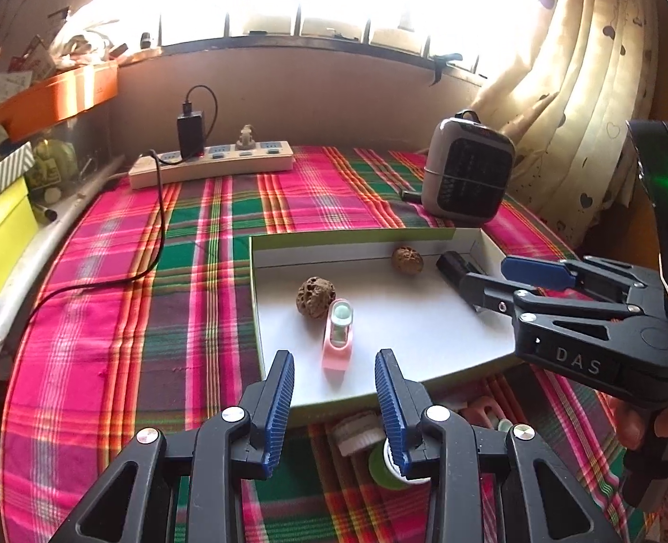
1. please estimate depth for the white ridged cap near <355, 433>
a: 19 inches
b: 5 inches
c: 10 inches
b: 5 inches
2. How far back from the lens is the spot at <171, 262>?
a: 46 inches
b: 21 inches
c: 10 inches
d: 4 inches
c: 10 inches
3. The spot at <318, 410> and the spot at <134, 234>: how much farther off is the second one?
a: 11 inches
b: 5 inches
b: 5 inches
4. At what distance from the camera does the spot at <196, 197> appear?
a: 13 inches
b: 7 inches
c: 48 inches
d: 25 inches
a: 13 inches
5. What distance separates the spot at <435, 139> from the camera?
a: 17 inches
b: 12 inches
b: 12 inches
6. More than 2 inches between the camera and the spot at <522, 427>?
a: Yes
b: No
a: Yes
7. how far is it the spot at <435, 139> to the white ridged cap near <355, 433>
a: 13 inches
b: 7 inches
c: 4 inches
a: 13 inches
